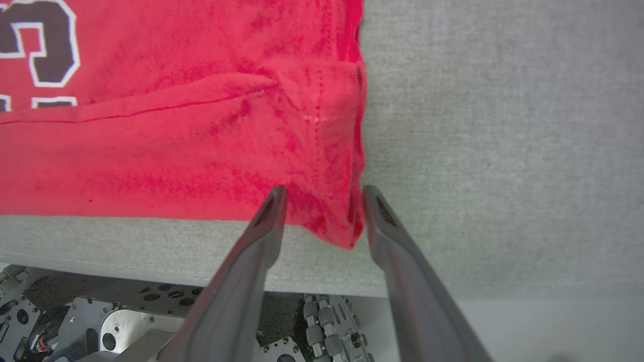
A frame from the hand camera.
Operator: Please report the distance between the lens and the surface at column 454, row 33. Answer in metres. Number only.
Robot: 0.107
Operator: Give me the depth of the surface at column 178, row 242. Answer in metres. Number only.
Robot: 0.132
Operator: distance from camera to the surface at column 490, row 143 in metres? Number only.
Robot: 0.112
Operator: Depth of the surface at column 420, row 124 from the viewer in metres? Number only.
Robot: 0.113
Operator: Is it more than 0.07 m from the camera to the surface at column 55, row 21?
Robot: yes
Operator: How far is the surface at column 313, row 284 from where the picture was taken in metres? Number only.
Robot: 0.129
